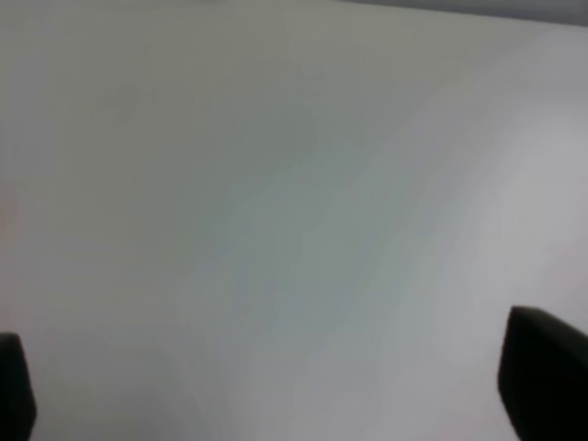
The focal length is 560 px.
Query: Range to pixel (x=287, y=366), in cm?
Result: 36.8 cm
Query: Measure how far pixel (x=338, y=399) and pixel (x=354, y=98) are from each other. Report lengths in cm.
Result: 26.8 cm
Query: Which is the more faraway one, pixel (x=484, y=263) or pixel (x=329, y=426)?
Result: pixel (x=484, y=263)
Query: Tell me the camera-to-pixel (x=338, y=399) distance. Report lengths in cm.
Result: 35.7 cm
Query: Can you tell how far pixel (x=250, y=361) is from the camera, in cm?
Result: 37.0 cm
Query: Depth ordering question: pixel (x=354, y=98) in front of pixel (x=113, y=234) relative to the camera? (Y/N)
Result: N
